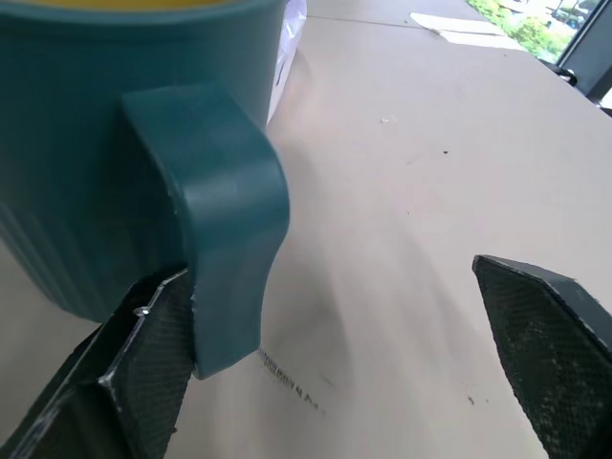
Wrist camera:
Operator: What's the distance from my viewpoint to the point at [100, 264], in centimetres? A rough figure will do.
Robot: It's roughly 9 cm from the lens.
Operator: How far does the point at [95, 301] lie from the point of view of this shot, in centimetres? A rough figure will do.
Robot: 10 cm or so.
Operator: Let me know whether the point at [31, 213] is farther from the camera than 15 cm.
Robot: no
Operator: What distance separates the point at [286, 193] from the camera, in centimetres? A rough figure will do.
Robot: 7 cm.
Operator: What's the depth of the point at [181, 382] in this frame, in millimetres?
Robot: It's roughly 75 mm from the lens.
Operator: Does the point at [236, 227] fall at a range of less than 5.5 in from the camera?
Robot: yes
